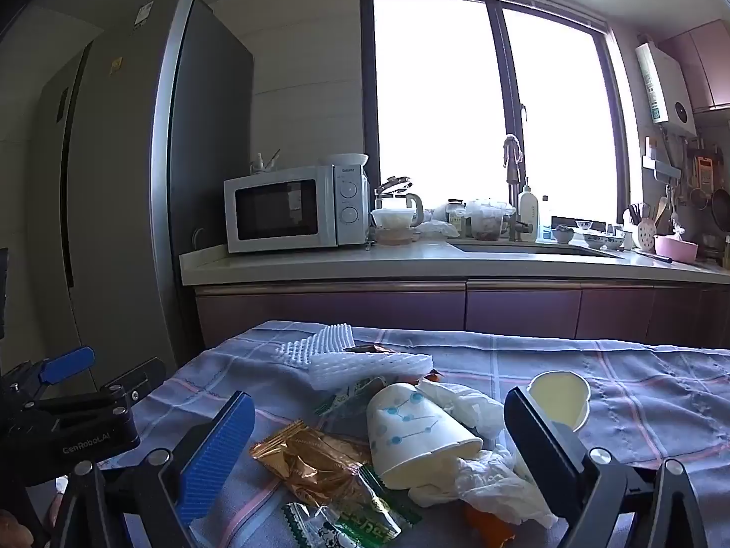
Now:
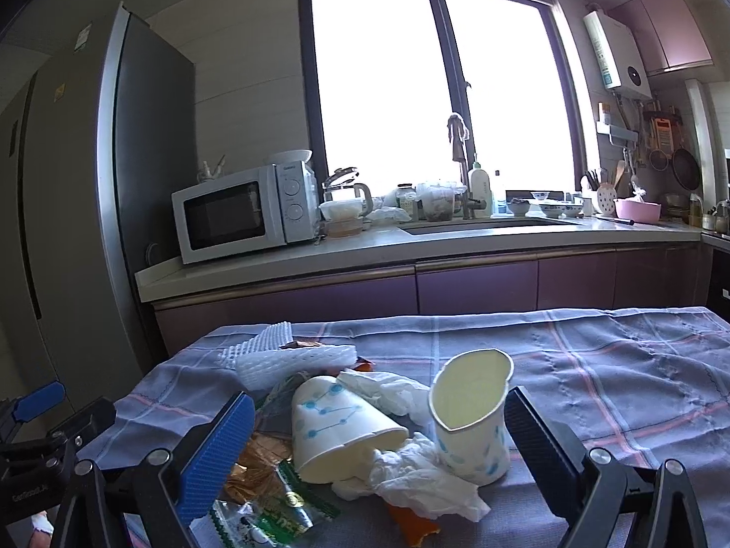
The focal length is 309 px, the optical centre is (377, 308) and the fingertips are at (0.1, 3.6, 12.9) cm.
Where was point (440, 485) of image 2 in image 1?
[528, 492]
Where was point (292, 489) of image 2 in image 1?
[376, 494]
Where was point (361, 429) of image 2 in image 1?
[444, 438]
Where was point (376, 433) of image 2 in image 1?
[460, 442]
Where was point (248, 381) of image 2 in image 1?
[318, 381]
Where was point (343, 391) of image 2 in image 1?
[423, 399]
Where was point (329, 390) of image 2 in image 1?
[410, 397]
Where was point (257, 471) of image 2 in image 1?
[333, 474]
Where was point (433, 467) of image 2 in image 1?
[517, 477]
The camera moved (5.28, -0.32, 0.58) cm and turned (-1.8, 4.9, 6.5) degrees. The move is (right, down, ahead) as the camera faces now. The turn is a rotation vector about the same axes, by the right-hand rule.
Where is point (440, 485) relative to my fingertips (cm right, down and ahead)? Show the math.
Match in image 1: (528, 492)
Lens distortion: too large to triangulate
Depth ≈ 14.6 cm
Right of the camera ≈ 3.4 cm
Down from the camera ≈ 9.6 cm
From the fingertips = (right, down, depth) - fingertips = (3.4, 9.6, 14.6) - (0.1, 3.6, 12.9) = (3.3, 6.0, 1.7) cm
Between the fingers? no
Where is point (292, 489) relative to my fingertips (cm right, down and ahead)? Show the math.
Match in image 1: (376, 494)
Lens distortion: too large to triangulate
Depth ≈ 16.9 cm
Right of the camera ≈ -5.5 cm
Down from the camera ≈ 11.6 cm
From the fingertips = (right, down, depth) - fingertips = (-5.5, 11.6, 16.9) - (0.1, 3.6, 12.9) = (-5.6, 8.0, 4.0) cm
Between the fingers? no
